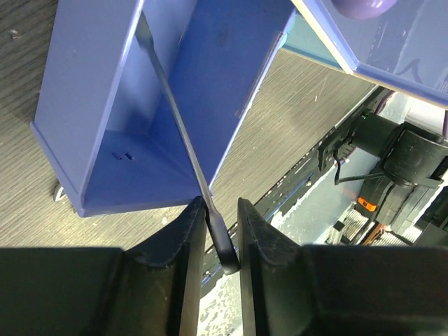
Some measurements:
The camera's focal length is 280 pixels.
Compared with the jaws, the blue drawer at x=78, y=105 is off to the left.
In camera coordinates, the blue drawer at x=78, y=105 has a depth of 10.5 cm.
